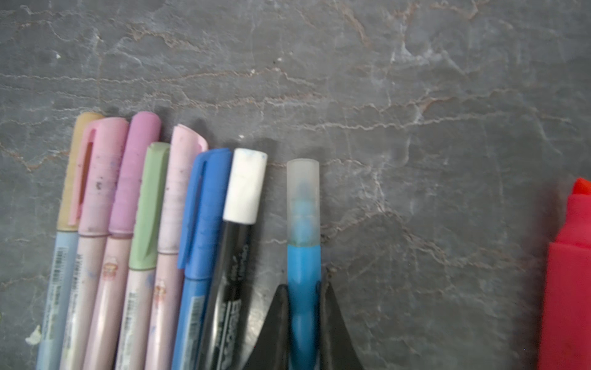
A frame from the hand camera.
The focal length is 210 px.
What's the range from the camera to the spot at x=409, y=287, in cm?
Roughly 9.4 cm.

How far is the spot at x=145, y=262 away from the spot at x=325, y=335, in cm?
Roughly 8.9 cm.

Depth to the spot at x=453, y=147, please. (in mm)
Roughly 99 mm.

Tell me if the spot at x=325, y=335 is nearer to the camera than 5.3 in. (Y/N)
Y.

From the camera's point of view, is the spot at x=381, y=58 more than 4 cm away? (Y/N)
Y.

